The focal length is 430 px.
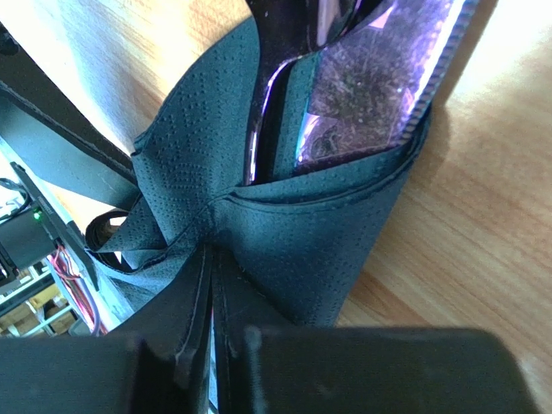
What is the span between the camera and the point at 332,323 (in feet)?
0.363

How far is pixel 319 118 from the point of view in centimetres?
8.0

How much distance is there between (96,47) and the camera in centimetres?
14.0

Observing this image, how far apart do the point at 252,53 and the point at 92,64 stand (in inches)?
3.79

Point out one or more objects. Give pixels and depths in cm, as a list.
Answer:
- purple utensils (361, 75): 6.9 cm
- napkin (294, 237): 9.5 cm

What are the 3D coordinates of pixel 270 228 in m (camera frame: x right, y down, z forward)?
(-0.002, 0.005, 0.099)

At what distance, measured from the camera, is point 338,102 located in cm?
7.5

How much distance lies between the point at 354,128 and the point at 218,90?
0.033 meters

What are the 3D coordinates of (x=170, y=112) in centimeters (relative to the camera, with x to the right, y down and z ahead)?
(-2.5, -2.3, 10.1)

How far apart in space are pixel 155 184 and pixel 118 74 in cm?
4.6

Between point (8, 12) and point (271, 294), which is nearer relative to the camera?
point (271, 294)

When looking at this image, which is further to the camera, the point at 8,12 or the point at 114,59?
the point at 8,12

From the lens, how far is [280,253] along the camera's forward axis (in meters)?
0.101

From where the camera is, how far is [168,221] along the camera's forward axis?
0.418 ft

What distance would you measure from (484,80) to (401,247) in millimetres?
36

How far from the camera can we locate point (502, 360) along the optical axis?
0.035 metres

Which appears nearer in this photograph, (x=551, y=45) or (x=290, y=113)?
(x=551, y=45)

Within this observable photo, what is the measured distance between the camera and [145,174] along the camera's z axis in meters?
0.117
